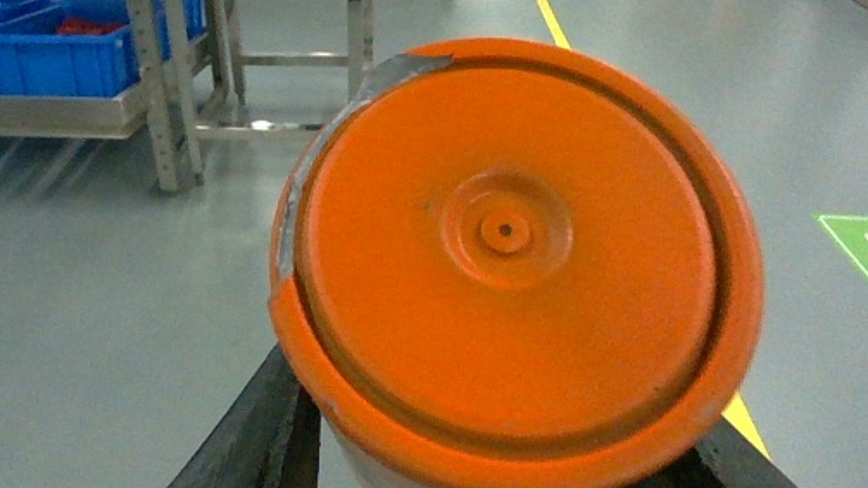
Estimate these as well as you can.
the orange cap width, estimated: 0.046 m
